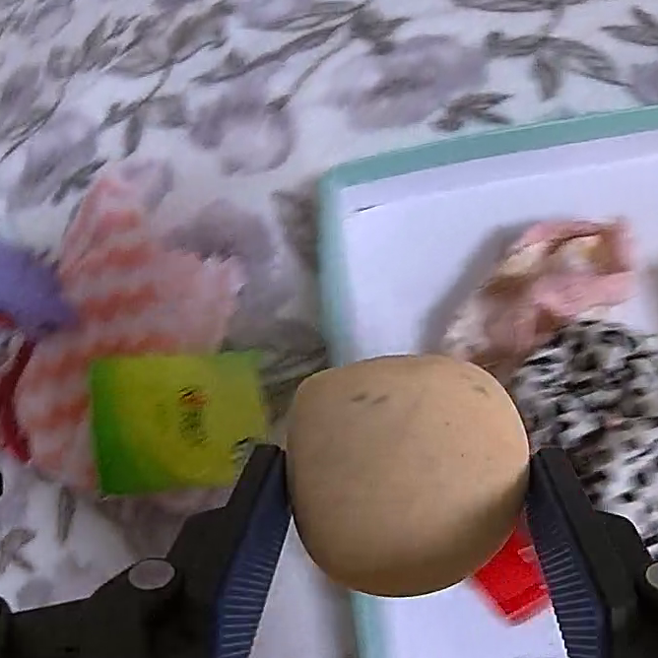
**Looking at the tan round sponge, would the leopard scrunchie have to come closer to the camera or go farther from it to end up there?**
Closer

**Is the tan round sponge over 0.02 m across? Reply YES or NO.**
YES

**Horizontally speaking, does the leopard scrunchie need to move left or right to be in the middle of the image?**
Left

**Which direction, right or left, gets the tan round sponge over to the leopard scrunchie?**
Right

